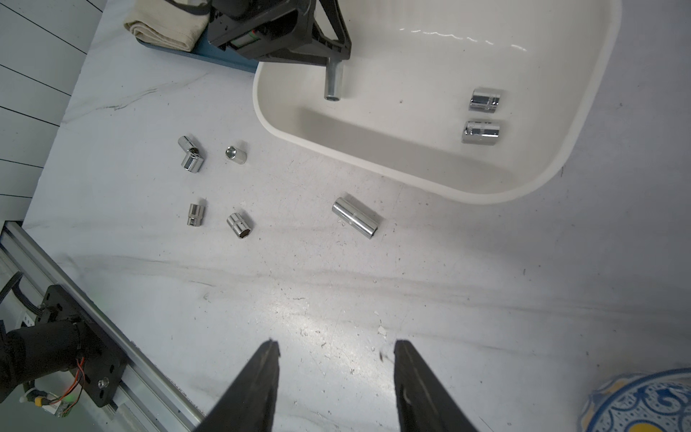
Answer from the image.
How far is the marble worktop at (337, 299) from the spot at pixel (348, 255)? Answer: Around 4.3 cm
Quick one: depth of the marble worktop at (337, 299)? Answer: Around 24.5 cm
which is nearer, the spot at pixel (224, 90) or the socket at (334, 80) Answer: The socket at (334, 80)
